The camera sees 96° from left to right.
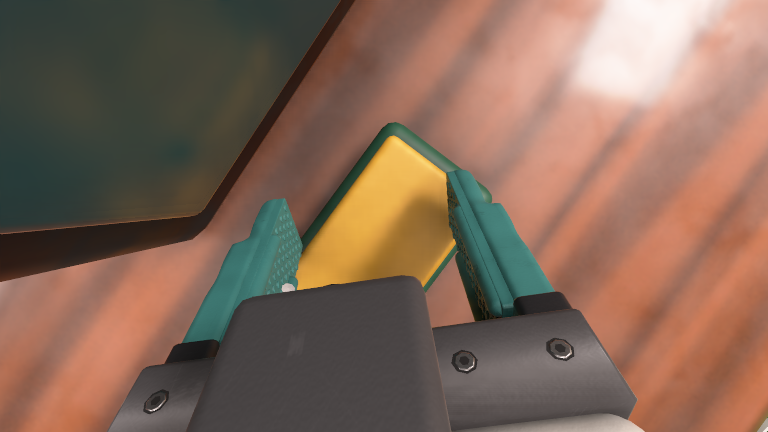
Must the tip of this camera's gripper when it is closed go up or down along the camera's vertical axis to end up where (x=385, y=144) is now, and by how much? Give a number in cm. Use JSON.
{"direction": "up", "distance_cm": 3.2}

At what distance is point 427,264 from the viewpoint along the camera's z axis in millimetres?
167

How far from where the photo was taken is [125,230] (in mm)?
121

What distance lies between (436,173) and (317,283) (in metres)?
0.078

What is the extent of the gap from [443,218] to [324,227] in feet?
0.188

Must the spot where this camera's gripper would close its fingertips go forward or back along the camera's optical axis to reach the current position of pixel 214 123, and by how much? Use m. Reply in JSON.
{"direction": "back", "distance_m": 0.047}

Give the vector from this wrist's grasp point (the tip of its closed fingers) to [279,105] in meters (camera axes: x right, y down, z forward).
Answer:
(-0.046, -0.053, 0.016)

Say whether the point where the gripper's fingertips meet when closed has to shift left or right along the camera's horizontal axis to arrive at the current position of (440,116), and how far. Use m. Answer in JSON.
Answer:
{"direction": "right", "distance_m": 0.039}

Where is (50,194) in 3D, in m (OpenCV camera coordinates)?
(-0.069, -0.004, 0.072)

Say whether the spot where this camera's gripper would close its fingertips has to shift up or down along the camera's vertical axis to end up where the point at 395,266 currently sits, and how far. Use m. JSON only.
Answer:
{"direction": "down", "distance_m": 0.027}

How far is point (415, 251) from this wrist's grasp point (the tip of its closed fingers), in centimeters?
3.0

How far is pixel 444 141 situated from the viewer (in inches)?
7.79

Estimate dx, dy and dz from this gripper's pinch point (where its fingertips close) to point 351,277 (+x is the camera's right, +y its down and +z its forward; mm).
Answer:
(-9, 32, 8)

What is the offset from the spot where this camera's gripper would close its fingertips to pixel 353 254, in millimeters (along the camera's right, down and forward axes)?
(-8, 21, 8)

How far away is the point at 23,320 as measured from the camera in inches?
7.77

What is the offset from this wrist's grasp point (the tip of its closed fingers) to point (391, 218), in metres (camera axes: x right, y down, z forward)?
(0.010, 0.004, 0.007)

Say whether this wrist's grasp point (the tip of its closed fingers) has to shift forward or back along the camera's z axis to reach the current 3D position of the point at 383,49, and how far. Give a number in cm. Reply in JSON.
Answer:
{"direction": "forward", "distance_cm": 3.6}

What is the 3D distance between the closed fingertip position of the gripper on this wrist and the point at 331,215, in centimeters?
2.1

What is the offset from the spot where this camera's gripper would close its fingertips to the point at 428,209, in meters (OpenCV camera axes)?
(0.028, -0.001, 0.007)

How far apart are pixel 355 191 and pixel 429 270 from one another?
0.052m
